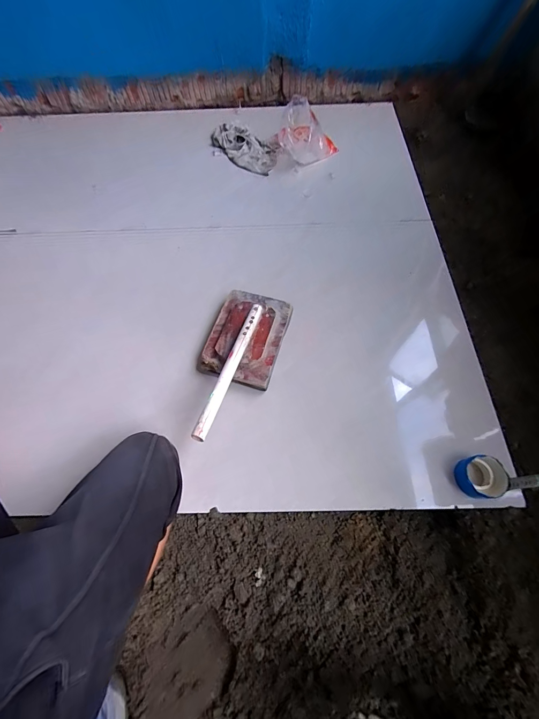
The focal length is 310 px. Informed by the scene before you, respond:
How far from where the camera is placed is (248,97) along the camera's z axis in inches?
46.64

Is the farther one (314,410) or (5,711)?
(314,410)

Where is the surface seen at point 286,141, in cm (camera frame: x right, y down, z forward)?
(5.6, -72.6, 104.5)

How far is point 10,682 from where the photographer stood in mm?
311

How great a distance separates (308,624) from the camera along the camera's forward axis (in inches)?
20.04

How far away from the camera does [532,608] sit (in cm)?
53.3

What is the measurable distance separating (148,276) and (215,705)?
0.95m

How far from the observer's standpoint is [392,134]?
107.0 centimetres

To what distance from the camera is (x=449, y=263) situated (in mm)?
837

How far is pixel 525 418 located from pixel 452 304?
297 millimetres

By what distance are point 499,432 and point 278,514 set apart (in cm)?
48.4

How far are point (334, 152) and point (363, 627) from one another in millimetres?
1262

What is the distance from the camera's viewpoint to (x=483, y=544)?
0.55 meters

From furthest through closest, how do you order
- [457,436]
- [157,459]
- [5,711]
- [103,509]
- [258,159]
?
[258,159], [457,436], [157,459], [103,509], [5,711]

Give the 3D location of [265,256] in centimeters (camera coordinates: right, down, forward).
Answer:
(-1.1, -28.8, 88.1)

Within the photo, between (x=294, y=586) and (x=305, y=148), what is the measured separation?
1.17 metres

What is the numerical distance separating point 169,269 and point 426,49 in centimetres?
116.1

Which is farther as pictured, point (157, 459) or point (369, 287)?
point (369, 287)

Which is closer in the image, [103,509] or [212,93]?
[103,509]

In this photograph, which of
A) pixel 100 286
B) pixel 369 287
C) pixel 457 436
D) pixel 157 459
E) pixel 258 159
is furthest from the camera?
pixel 258 159

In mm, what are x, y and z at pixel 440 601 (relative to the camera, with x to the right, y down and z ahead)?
(291, 413, 534)

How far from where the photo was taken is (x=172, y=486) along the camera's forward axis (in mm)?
523

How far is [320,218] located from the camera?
92.8 centimetres
